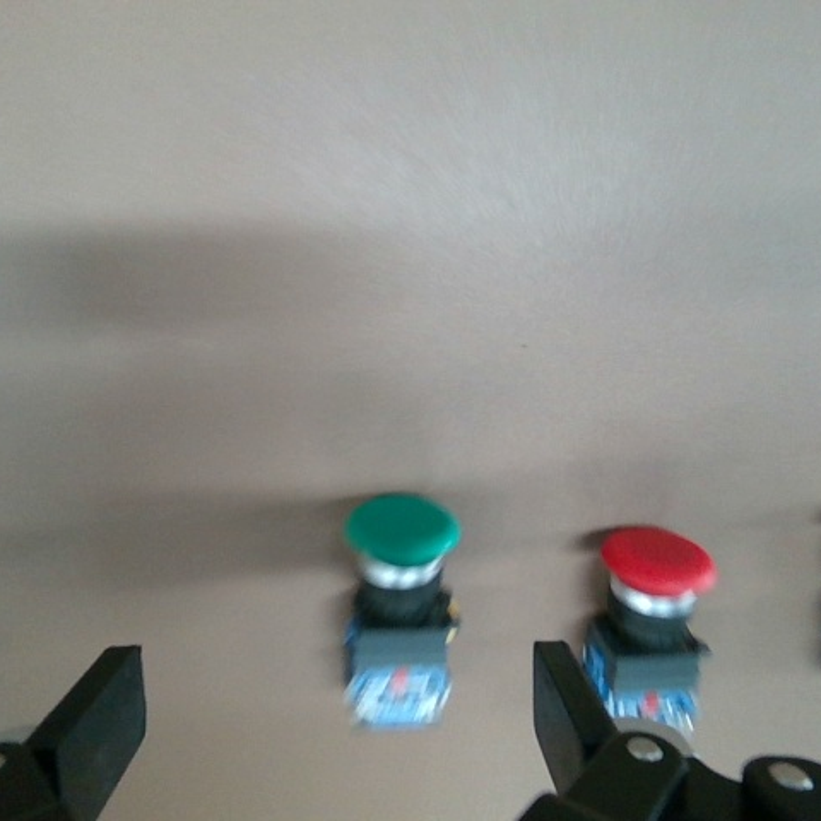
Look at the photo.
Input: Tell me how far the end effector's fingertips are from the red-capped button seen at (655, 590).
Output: 0.119m
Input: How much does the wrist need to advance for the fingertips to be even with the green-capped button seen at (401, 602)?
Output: 0.055m
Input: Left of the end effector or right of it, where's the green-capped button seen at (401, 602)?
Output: right
